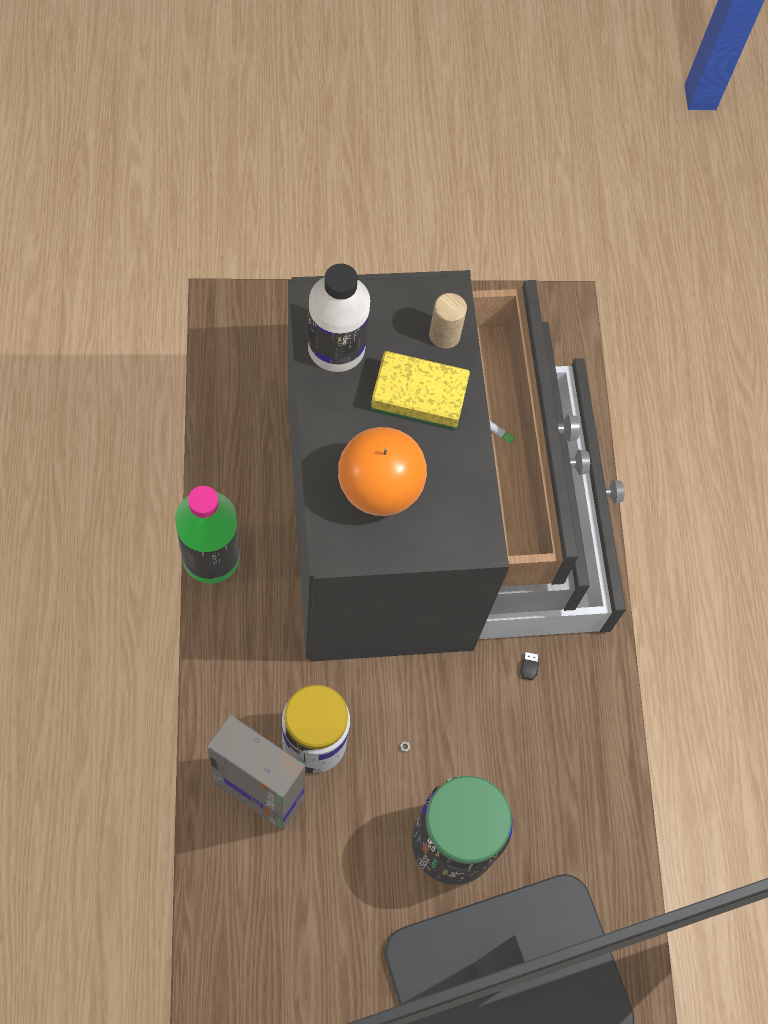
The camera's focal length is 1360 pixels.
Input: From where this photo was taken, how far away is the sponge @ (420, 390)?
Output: 1.30 m
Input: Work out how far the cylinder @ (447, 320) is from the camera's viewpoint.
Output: 1.30 m
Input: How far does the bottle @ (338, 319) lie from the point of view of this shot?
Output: 1.24 m
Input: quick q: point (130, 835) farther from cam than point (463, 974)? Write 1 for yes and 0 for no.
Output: 1
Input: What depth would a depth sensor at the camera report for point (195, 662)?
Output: 1.47 m
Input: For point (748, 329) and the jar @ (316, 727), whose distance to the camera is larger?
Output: point (748, 329)
